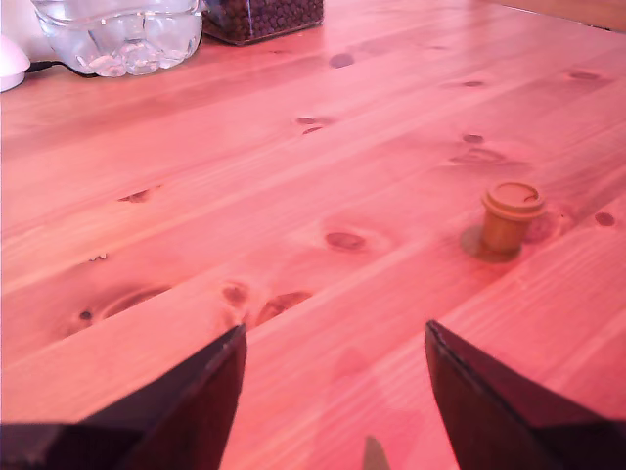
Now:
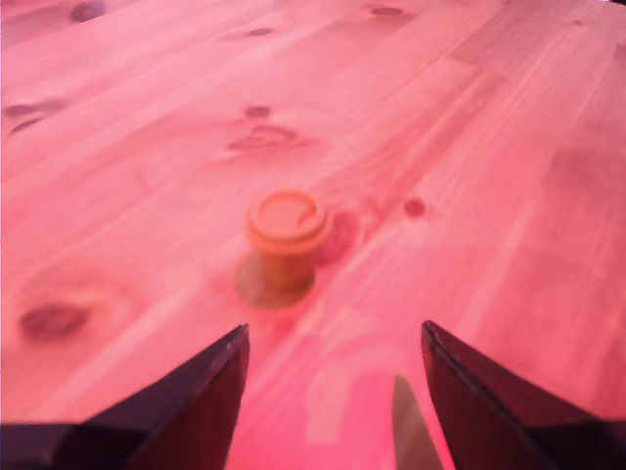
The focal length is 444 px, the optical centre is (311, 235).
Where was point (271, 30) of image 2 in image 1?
[482, 83]
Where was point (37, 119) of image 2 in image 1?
[318, 128]
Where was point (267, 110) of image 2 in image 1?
[481, 138]
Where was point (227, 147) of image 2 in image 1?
[450, 159]
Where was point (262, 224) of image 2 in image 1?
[497, 198]
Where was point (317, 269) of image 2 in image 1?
[523, 244]
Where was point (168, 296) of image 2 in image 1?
[415, 241]
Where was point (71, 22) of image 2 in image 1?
[331, 67]
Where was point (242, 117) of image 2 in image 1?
[461, 140]
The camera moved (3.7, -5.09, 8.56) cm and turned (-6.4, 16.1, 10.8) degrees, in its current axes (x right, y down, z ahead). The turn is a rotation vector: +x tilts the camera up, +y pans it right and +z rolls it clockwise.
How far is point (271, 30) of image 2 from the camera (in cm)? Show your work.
In image 1: (482, 83)
Lens distortion: small
Corrected for the turn = (482, 83) rotated by (6.4, -16.1, -10.8) degrees = (320, 18)
Parallax in x = 320 - 271 = 49 px
Pixels from centre = 320 - 311 = 9 px
Depth = (focal length * move right - pixels from centre * move ahead) / parallax = (444 * 3.7 - 9 * 8.56) / 49 = (1642.8 - 77.04) / 49 = 1565.76 / 49 = 32.0 cm
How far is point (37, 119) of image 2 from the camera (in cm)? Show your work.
In image 1: (318, 128)
Lens distortion: small
Corrected for the turn = (318, 128) rotated by (6.4, -16.1, -10.8) degrees = (162, 81)
Parallax in x = 162 - 37 = 125 px
Pixels from centre = 162 - 311 = -149 px
Depth = (focal length * move right - pixels from centre * move ahead) / parallax = (444 * 3.7 - (-149) * 8.56) / 125 = (1642.8 - (-1275.44)) / 125 = 2918.24 / 125 = 23.3 cm
